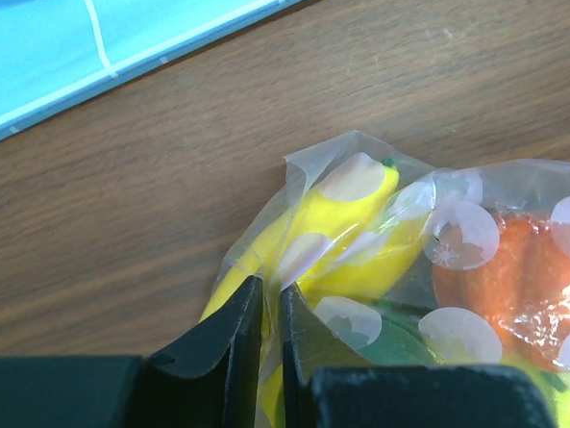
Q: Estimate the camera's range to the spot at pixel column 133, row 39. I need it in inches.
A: I'd estimate 6.7 inches.
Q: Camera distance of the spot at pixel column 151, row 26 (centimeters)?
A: That's 17.0 centimeters.
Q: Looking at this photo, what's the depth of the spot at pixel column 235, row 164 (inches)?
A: About 7.6 inches.
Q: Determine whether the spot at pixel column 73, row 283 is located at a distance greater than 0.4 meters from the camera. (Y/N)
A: N
